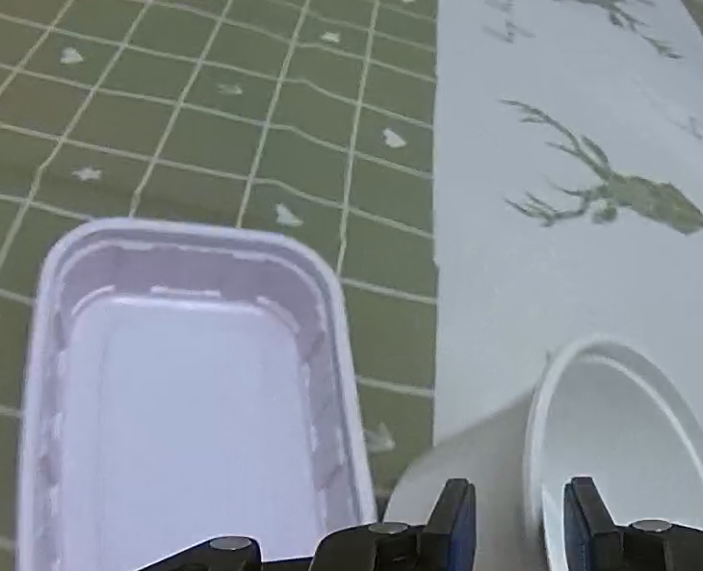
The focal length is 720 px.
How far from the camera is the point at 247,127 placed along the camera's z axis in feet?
1.188

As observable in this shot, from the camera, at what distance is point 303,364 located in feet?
0.927

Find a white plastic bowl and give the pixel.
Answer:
(612, 456)

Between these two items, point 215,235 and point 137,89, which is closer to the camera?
point 215,235

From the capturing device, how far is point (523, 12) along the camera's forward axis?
21.69 inches

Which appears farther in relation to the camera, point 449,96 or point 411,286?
point 449,96

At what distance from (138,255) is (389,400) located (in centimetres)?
11.5

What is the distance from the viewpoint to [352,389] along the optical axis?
247 mm

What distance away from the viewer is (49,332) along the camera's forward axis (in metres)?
0.231

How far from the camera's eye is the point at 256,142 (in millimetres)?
356

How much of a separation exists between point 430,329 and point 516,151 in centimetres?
15.8

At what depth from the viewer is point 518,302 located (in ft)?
1.131

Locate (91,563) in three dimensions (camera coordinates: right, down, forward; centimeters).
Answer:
(-8.9, 8.7, 21.3)

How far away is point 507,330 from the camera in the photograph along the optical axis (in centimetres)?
33.1

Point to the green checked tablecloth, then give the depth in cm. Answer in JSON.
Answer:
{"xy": [35, 23], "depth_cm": 36.7}

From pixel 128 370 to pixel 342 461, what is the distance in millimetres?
88

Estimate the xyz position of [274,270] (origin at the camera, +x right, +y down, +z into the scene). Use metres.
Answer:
(-0.030, -0.006, 0.282)

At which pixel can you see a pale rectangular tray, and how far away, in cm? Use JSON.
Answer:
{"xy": [179, 399], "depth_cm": 25.9}

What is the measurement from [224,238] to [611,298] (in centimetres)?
21.2

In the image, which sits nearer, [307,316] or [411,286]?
[307,316]
